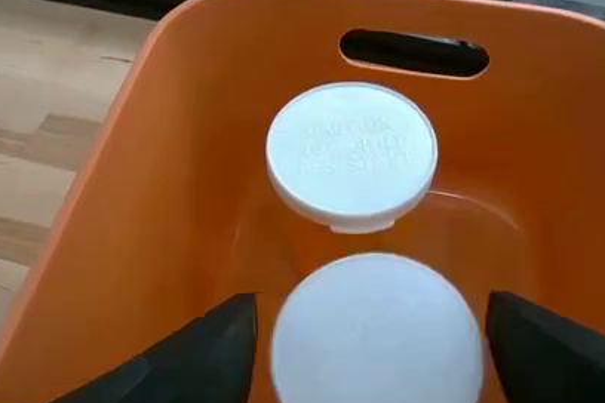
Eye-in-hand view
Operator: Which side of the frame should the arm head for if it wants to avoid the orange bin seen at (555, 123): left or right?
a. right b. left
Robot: b
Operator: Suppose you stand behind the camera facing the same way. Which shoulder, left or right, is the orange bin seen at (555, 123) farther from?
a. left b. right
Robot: a
